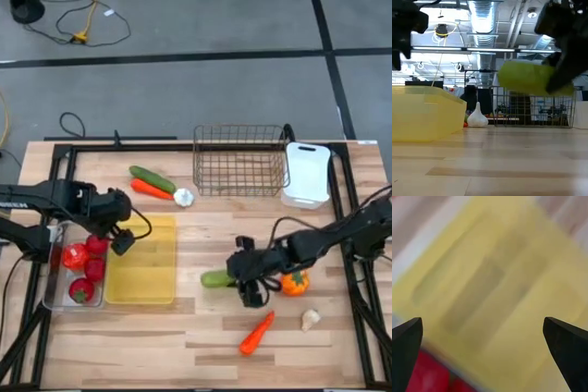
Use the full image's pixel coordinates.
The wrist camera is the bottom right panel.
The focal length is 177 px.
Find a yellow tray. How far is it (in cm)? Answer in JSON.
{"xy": [509, 277], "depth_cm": 25.7}
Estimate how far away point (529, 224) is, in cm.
25.9
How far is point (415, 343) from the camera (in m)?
0.094
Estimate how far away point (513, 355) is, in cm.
26.1
